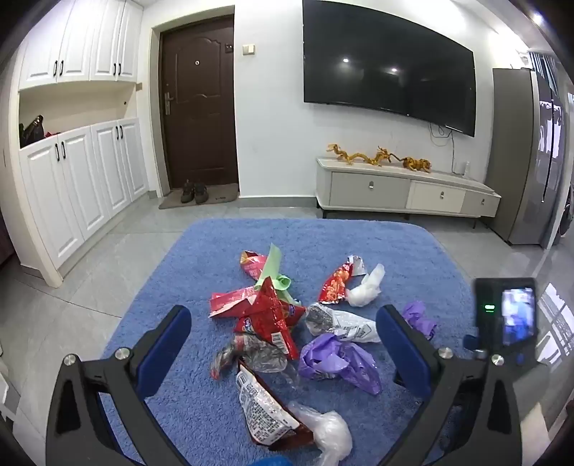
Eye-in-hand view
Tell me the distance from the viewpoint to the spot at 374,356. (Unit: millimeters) about 226 millimeters
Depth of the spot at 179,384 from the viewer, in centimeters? about 19.1 centimeters
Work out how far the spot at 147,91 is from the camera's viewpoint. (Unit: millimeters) about 1523 millimeters
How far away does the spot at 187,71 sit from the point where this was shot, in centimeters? about 162.7 centimeters
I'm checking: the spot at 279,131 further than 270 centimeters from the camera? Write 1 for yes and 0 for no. 0
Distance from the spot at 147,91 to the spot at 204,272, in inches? about 91.2 inches
